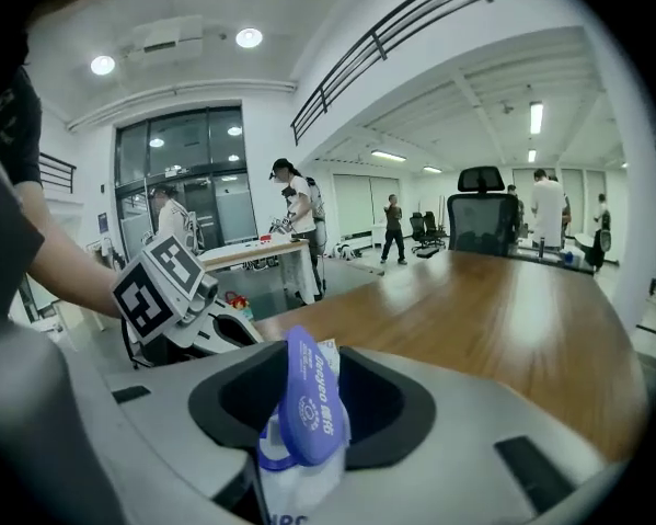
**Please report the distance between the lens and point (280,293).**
2.43 meters

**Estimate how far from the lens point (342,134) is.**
2.37 meters

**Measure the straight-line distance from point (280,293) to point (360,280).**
1.34 meters

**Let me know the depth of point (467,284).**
0.33 meters

